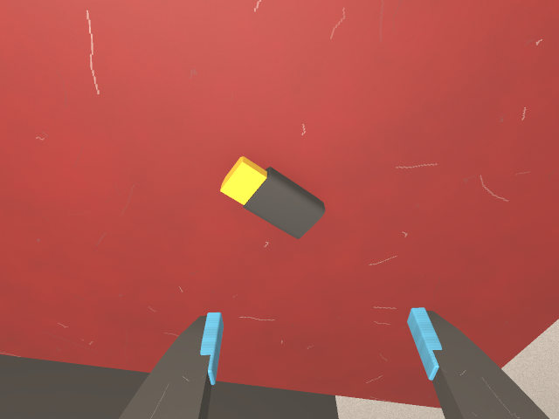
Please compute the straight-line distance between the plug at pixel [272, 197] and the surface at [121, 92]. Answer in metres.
0.088
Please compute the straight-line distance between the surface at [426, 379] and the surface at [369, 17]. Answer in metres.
0.307
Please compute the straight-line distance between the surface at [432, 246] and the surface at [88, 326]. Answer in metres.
0.257
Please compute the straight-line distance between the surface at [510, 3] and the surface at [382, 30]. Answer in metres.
0.053
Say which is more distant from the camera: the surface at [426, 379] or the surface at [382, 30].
surface at [426, 379]
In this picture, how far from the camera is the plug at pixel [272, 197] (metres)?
0.176
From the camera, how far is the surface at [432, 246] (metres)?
0.217
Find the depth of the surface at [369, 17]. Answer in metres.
0.142
